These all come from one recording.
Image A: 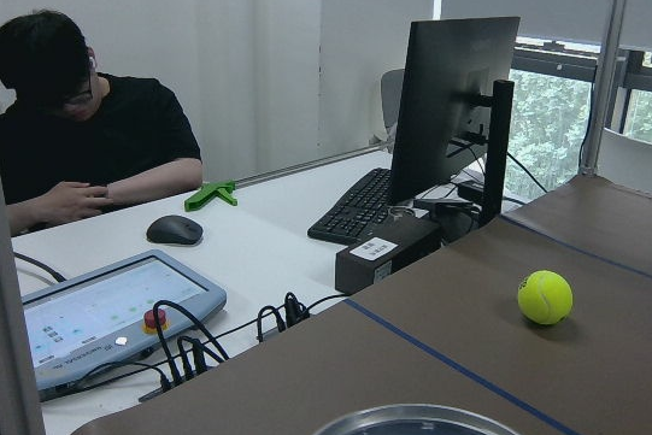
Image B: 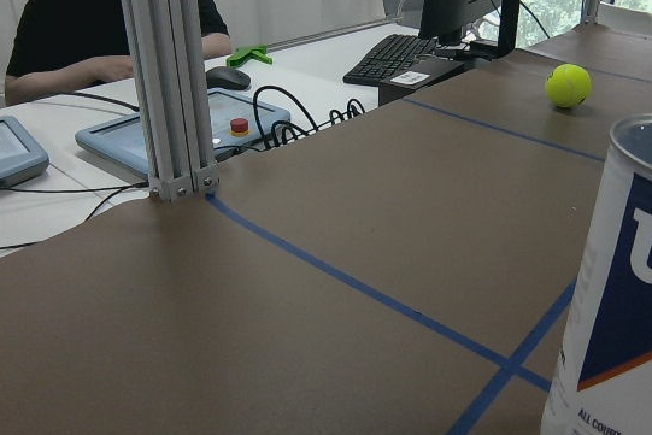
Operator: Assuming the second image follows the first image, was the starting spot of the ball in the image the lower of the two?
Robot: Yes.
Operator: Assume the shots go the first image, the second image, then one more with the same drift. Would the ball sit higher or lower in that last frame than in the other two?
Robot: Higher.
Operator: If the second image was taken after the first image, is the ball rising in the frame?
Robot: Yes.
